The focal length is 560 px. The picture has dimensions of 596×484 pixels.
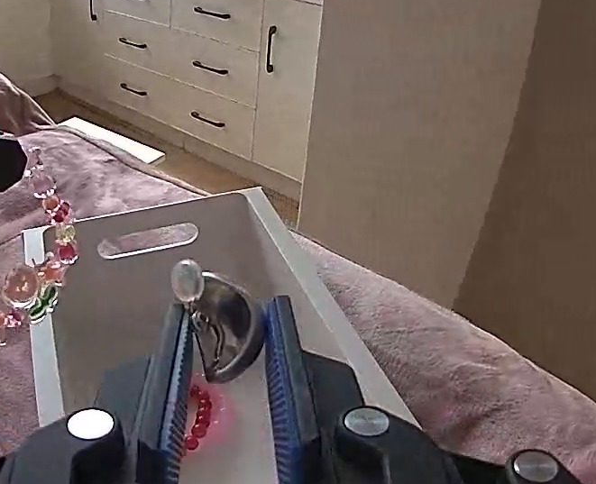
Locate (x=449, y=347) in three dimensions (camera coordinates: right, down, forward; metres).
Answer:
(0.124, 0.087, 0.436)

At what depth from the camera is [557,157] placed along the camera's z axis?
0.849m

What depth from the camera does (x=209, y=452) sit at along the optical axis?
1.155 ft

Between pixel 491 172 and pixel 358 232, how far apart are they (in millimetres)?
317

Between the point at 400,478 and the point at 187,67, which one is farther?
the point at 187,67

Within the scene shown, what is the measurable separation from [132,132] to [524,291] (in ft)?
4.669

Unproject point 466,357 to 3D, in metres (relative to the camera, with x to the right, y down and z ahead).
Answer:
(0.137, 0.095, 0.429)

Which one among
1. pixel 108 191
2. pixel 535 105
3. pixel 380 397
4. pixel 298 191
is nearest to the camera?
pixel 380 397

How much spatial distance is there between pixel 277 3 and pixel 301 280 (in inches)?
46.25

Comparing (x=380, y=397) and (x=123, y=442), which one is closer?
(x=123, y=442)

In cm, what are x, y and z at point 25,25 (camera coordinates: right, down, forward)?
(-104.5, -82.5, 183.7)

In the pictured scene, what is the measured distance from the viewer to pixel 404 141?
957 mm

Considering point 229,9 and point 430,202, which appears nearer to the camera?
point 430,202

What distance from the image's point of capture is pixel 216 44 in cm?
151.7

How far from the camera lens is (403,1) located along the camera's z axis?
0.832 m

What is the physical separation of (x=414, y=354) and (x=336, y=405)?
353mm

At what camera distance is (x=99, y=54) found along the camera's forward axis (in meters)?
1.841

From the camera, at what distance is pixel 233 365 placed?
11.6 centimetres

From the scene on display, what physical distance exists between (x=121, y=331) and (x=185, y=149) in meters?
1.453

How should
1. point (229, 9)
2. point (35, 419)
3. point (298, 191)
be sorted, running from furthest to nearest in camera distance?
point (298, 191), point (229, 9), point (35, 419)

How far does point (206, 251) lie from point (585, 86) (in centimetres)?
67.3

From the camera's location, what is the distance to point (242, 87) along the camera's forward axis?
1.545 m

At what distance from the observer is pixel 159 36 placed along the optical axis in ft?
5.371
